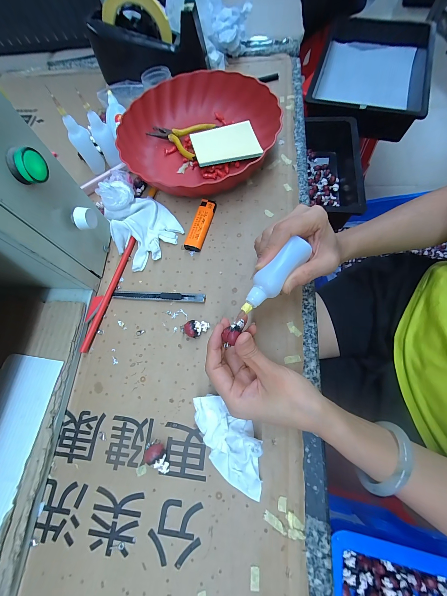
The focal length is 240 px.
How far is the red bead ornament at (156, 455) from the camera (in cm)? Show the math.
Opposite edges: (159, 441), (159, 473)
True size across the view: about 3.2 cm
Apparent size = 473 - 441 = 32 px
Distance from the camera = focal length * true size / apparent size = 240 * 3.2 / 32 = 24.0 cm
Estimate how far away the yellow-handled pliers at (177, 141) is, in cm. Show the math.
Opposite edges: (154, 127), (217, 127)
True size across the view: about 10.4 cm
Apparent size = 217 - 154 = 63 px
Distance from the camera = focal length * true size / apparent size = 240 * 10.4 / 63 = 39.6 cm
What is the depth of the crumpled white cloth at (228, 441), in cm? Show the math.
Opposite edges: (214, 395), (255, 501)
True size across the view: about 11.4 cm
Apparent size = sqrt((255 - 214)^2 + (501 - 395)^2) = 114 px
Distance from the camera = focal length * true size / apparent size = 240 * 11.4 / 114 = 24.0 cm
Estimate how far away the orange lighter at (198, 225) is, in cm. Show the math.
Opposite edges: (211, 200), (190, 251)
True size across the view: about 7.8 cm
Apparent size = sqrt((211 - 190)^2 + (251 - 200)^2) = 55 px
Distance from the camera = focal length * true size / apparent size = 240 * 7.8 / 55 = 34.0 cm
